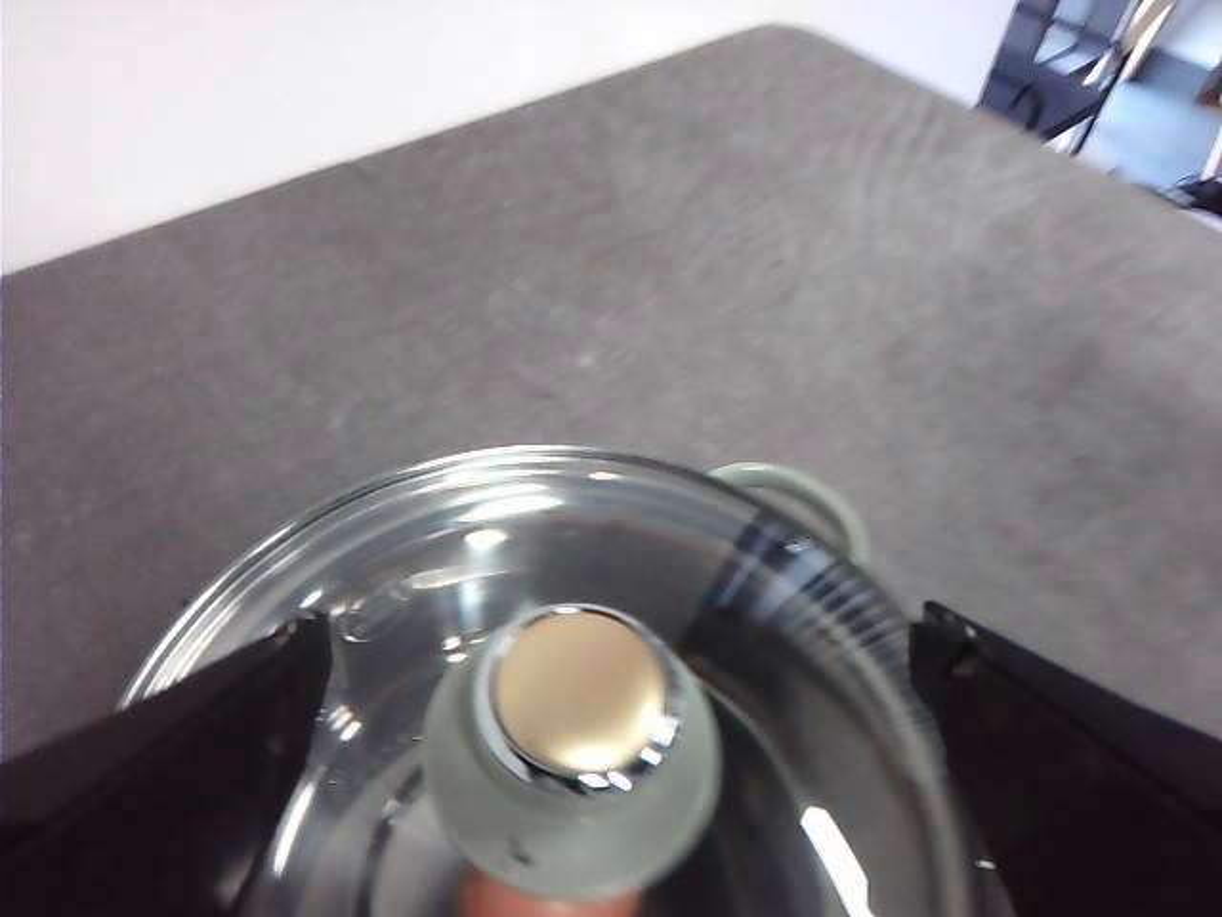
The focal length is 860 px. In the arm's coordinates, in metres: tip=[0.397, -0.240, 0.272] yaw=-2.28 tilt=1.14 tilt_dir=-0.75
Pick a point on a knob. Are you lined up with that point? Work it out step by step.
Knob: at (583, 734)
Going straight down, the gripper lands at: (598, 844)
Offset right in the image ≈ -0.004 m
Offset up in the image ≈ 0.017 m
Image right, in the arm's axes = (cos(yaw), sin(yaw)) = (cos(-2.28), sin(-2.28)) = (-0.651, -0.759)
Image up, in the arm's axes = (-sin(yaw), cos(yaw)) = (0.759, -0.651)
Move = offset right · image right + offset up · image up = -0.004 · (-0.651, -0.759) + 0.017 · (0.759, -0.651) = (0.016, -0.008) m
Goal = tip + move = (0.397, -0.240) + (0.016, -0.008) = (0.413, -0.248) m
Distance to move = √(0.016² + (-0.008)²) = 0.018 m
Lined up (within 0.02 m)? 0.018 < 0.02, so yes
